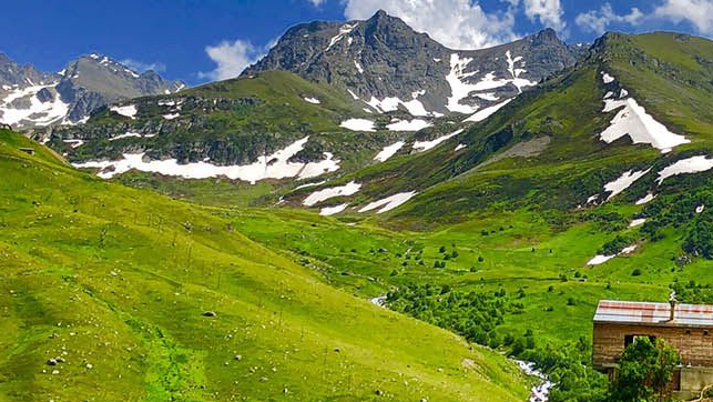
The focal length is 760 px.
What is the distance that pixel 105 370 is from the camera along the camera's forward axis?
8517cm

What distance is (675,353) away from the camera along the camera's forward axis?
4176cm

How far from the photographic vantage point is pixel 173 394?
83645mm

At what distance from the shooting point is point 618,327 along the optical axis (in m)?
56.0
